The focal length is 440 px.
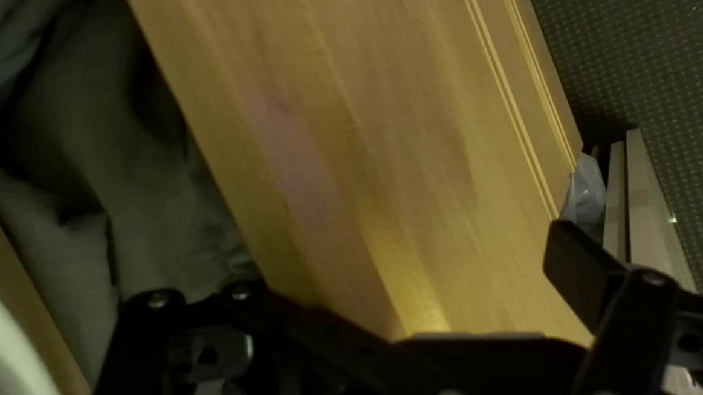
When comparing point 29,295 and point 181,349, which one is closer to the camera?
point 181,349

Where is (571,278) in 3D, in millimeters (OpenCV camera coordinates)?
(71, 26, 145)

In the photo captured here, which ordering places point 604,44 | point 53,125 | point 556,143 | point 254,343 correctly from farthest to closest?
point 604,44 → point 556,143 → point 53,125 → point 254,343

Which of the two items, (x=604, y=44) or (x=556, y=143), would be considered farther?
(x=604, y=44)

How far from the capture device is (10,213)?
0.175 meters

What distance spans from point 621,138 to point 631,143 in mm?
180

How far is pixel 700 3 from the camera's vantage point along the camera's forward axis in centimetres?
115.4

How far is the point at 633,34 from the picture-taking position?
1.243m

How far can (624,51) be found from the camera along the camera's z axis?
1.267m

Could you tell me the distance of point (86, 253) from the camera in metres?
0.180

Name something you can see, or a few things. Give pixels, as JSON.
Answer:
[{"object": "topmost drawer", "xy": [350, 159]}]

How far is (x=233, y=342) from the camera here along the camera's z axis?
0.367 ft

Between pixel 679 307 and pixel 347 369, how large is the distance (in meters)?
0.085

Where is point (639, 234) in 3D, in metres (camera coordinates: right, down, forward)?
(0.453, 0.058, 0.705)

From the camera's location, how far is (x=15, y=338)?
133 millimetres

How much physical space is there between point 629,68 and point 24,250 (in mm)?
1488

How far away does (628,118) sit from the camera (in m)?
1.319

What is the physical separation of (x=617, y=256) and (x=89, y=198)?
75.6cm
